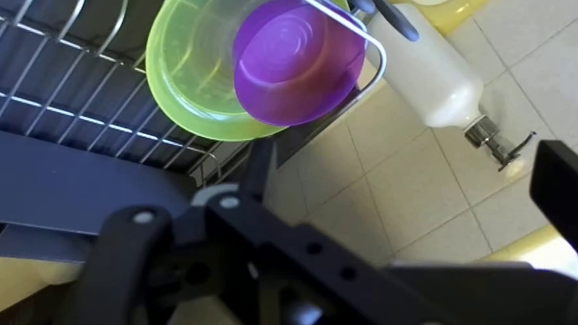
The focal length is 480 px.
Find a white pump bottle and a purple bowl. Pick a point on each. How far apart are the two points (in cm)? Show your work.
White pump bottle: at (436, 72), depth ≈ 47.6 cm
Purple bowl: at (299, 59), depth ≈ 45.6 cm
Offset in the image plane ≈ 13.6 cm
Depth offset = 47.6 − 45.6 = 2.0 cm
Straight-line distance = √(offset in the image plane² + depth offset²) = √(13.6² + 2.0²) = 13.7 cm
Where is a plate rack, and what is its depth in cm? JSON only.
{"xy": [21, 167], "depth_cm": 43.5}
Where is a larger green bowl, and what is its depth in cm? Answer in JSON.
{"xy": [188, 59], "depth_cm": 41.4}
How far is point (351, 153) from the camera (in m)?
0.646
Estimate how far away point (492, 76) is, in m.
0.526
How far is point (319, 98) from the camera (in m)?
0.451
